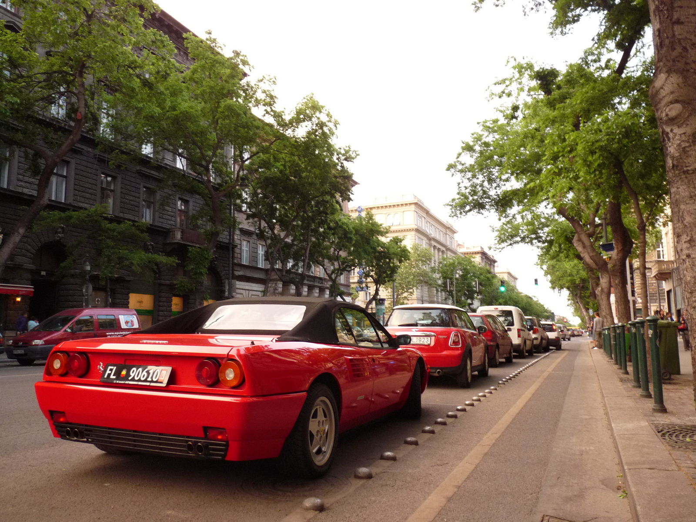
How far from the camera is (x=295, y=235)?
1296 inches

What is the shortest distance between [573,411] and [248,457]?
232 inches

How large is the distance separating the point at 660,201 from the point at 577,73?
459 centimetres

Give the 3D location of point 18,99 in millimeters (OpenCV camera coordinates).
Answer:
(-10781, -5280, 19219)

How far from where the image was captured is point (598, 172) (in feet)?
44.0

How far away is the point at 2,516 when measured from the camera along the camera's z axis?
3457 mm

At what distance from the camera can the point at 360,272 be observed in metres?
53.4

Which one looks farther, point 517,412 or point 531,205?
point 531,205

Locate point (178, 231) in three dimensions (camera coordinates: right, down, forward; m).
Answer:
(-9.32, -1.63, 32.19)

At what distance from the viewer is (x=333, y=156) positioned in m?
27.0

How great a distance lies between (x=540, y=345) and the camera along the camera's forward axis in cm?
2669

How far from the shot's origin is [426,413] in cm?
775

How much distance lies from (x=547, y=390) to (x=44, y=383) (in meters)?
8.87

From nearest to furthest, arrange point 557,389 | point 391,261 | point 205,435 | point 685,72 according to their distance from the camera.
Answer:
1. point 205,435
2. point 685,72
3. point 557,389
4. point 391,261

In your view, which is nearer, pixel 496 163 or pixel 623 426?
pixel 623 426

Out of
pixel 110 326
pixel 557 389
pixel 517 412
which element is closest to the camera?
pixel 517 412

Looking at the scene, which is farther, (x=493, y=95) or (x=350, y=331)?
(x=493, y=95)

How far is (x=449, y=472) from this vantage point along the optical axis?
185 inches

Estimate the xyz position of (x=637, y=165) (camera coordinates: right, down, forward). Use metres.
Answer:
(6.56, -2.17, 13.27)

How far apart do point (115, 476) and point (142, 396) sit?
3.26 ft

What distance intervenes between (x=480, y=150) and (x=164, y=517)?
2514 cm

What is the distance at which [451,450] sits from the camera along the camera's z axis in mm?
5531

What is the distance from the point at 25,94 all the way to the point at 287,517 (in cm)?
2047
